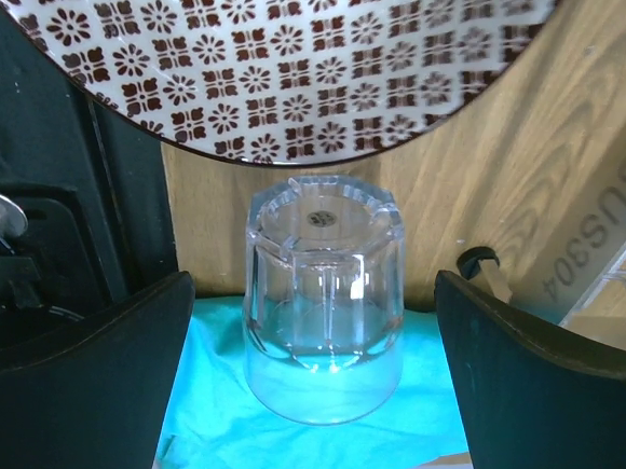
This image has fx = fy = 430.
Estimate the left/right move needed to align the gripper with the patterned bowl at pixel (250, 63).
left 0.6 in
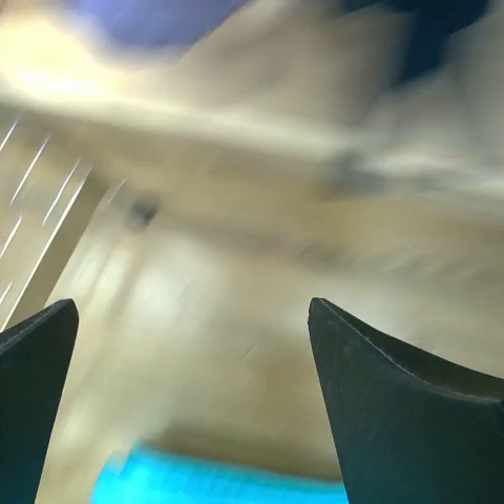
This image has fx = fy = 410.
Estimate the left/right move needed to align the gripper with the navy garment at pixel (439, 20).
right 7.4 in
